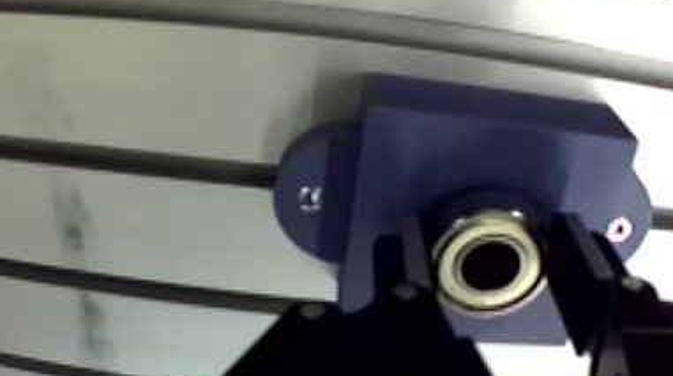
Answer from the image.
(1) how far is it the dark blue housing at [483, 154] to the bearing at [495, 267]
Use millimetres. Number only.
Solution: 31
(2) depth from camera for the bearing at [495, 267]
Use millimetres. Number only.
Solution: 177
(3) Assess if pixel [163, 168] is at a larger distance from the camera than pixel [453, 203]. Answer yes or no.
Solution: yes
(4) I want to know how far pixel [576, 39] is from pixel [248, 189]. Use millimetres. Number only.
Solution: 108
(5) How far away from the viewer does the dark blue housing at [483, 154] sit? Use millimetres. Number only.
Solution: 172
(6) Depth reading at pixel [255, 142]? Use millimetres. Number only.
Solution: 200
(7) What is the true 3D distance from pixel [521, 108] to pixel [163, 168]? Use millimetres. Number only.
Solution: 111
(8) Where along the depth axis is pixel [576, 39], counting from the camera? Use millimetres. Number only.
Solution: 181
